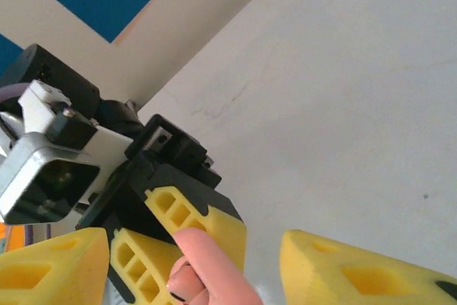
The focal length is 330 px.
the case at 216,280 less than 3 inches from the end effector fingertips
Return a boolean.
True

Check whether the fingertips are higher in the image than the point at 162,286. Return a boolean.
True

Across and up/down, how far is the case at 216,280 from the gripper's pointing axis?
0.4 inches right and 1.5 inches down

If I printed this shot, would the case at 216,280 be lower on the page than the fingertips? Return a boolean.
True

